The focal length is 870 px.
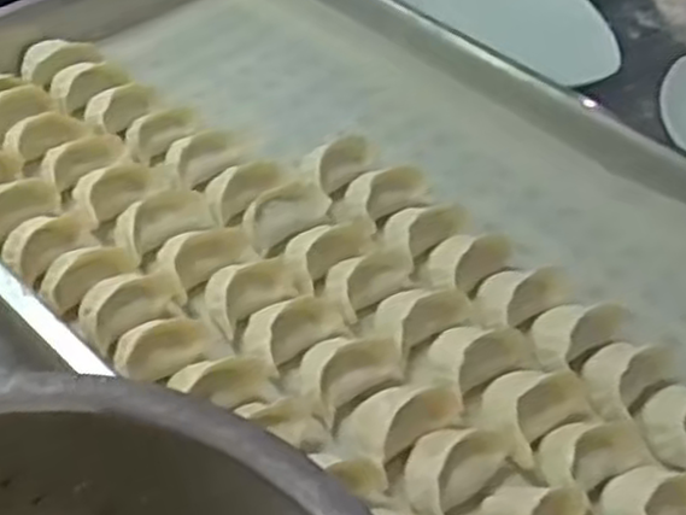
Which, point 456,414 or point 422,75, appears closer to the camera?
point 456,414

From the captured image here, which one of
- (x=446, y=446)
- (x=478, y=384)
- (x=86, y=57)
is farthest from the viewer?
(x=86, y=57)

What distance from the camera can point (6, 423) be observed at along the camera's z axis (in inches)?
13.01

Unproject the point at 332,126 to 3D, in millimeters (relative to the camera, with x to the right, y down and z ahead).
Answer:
(-9, -95, 633)

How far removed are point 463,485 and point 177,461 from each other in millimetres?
148

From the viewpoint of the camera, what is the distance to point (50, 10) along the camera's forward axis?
60.0cm

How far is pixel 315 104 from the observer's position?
2.109 feet

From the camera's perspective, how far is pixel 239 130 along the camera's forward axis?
618 mm

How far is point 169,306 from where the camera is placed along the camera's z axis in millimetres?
474

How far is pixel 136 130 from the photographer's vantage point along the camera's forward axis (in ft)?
1.812

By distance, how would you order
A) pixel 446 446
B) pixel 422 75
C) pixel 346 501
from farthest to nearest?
pixel 422 75 → pixel 446 446 → pixel 346 501

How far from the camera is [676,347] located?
0.546 m

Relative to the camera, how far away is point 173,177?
0.536m

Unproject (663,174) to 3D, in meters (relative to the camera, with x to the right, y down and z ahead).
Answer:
(0.205, -0.055, 0.602)

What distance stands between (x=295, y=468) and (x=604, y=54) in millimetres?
518

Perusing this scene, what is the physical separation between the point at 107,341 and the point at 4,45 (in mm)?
265

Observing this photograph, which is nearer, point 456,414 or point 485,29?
point 456,414

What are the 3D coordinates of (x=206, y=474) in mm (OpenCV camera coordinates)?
(-54, 86, 348)

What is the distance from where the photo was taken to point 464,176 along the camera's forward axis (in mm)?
609

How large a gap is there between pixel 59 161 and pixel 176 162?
0.073 metres

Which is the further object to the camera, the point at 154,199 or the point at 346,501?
the point at 154,199

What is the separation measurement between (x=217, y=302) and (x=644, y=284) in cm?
28.3

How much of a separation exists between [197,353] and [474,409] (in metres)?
0.147
